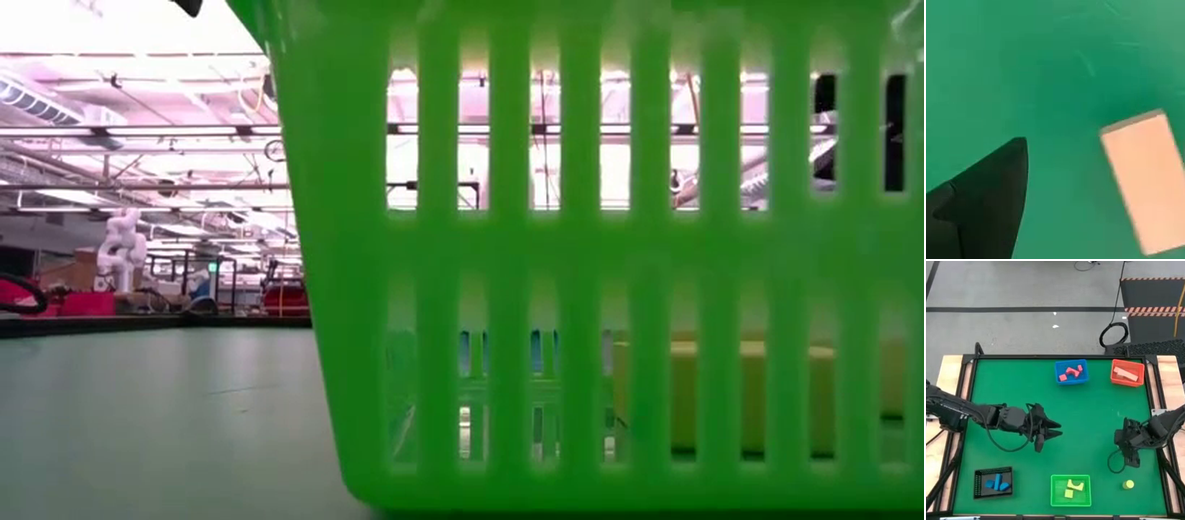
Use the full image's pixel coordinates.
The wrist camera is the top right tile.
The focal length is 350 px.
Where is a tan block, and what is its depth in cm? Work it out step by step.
Pixel: (1151, 180)
Edge pixels: (1130, 118), (1175, 248)
Size in the image = sqrt((1175 - 1130)**2 + (248 - 118)**2) = 138 px
True size ~ 6.5 cm
Depth = focal length * true size / size in the image = 350 * 6.5 / 138 = 16.5 cm
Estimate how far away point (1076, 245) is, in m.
0.181
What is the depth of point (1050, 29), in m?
0.169
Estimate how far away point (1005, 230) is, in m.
0.082
